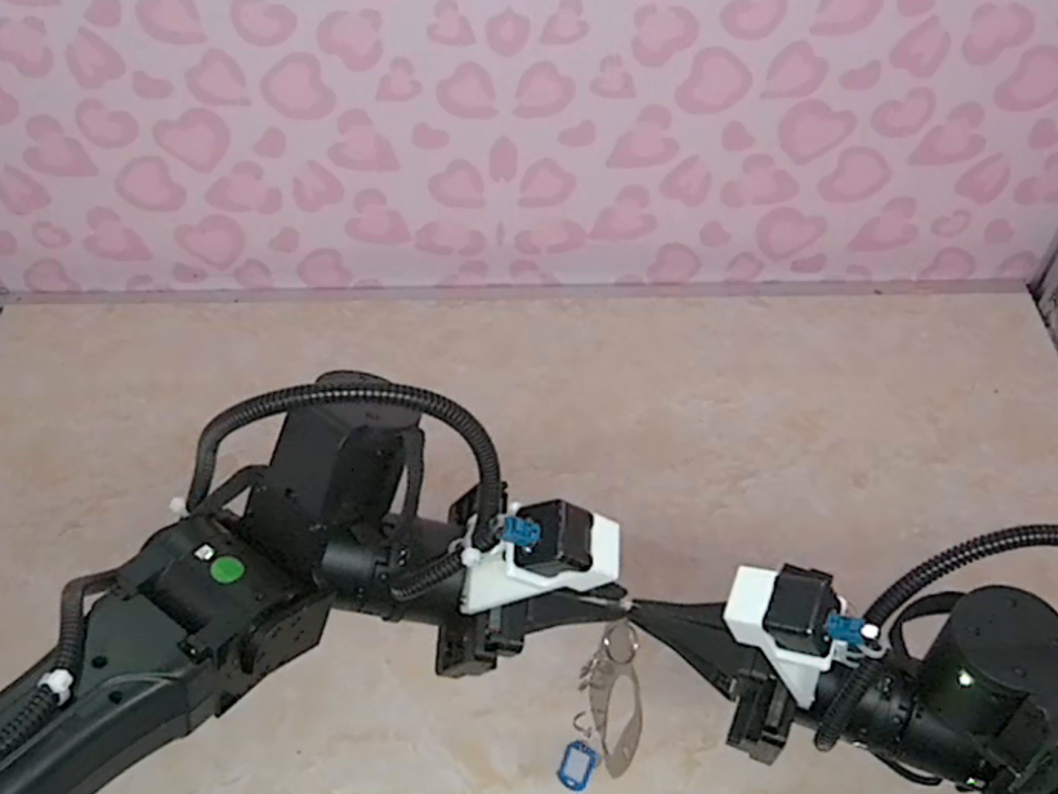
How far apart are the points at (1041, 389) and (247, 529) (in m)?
0.91
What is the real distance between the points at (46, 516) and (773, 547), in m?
0.66
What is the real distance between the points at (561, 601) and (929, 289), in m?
0.81
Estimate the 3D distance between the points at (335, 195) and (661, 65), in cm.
34.3
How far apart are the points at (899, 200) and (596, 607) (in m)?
0.73
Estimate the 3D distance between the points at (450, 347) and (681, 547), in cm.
31.7
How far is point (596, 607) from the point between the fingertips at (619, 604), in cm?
2.8
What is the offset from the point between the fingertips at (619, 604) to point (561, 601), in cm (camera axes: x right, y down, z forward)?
-3.8, -0.9, -4.0
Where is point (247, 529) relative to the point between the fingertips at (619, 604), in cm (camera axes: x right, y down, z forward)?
-20.1, -5.3, -8.0
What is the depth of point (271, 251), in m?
1.22
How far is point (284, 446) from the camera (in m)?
0.56
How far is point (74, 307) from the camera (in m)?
1.23
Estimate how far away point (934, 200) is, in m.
1.18
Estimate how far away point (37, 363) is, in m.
1.18
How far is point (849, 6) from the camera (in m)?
1.01
